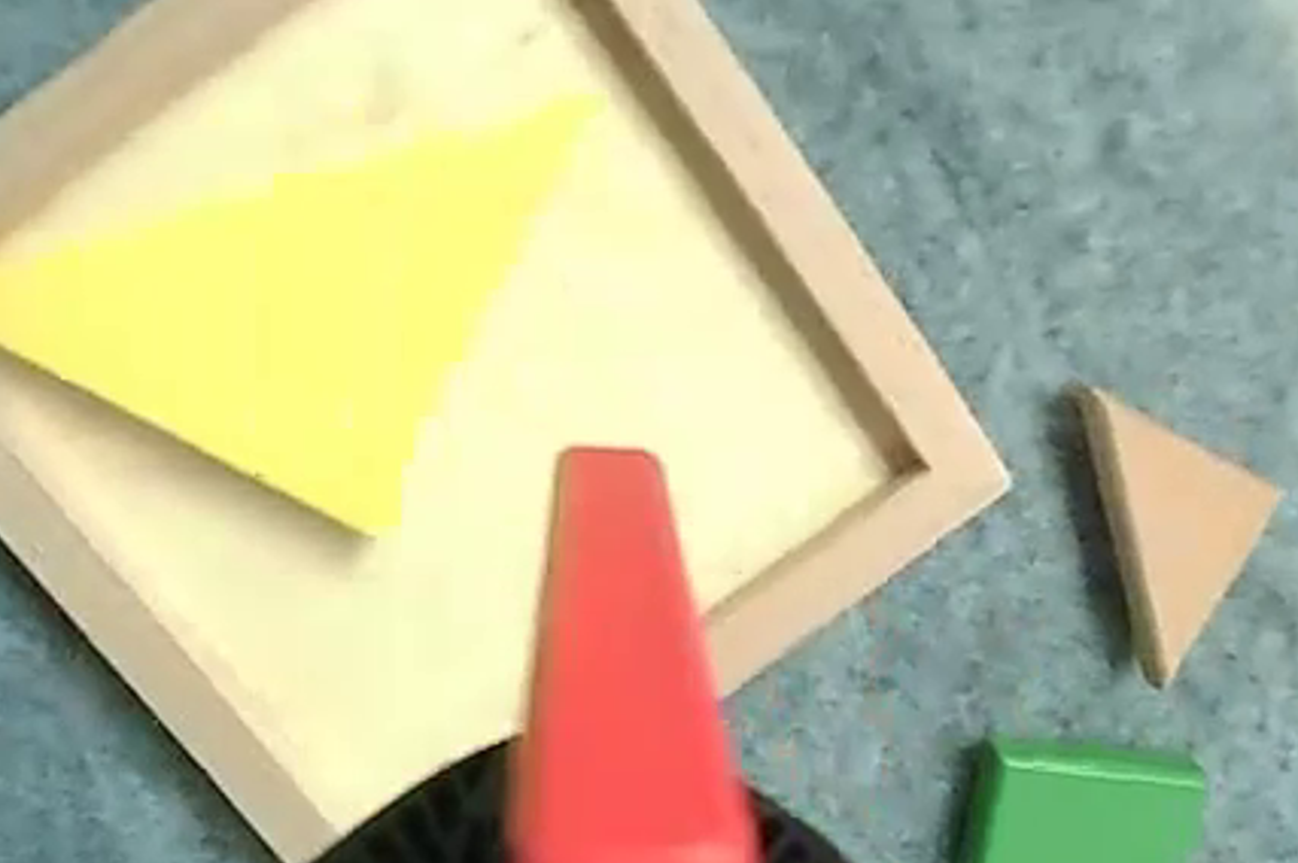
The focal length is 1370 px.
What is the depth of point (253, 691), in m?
0.205
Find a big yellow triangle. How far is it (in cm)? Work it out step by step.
Location: (284, 326)
Edges: (247, 194), (344, 524)
Size in the image = √((344 − 247)² + (524 − 194)²) = 344 px
Physical size ≈ 4.7 cm
Depth = focal length × physical size / size in the image = 1370 × 4.7 / 344 = 18.7 cm
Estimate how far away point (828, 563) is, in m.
0.203
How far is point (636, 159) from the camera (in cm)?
19.4
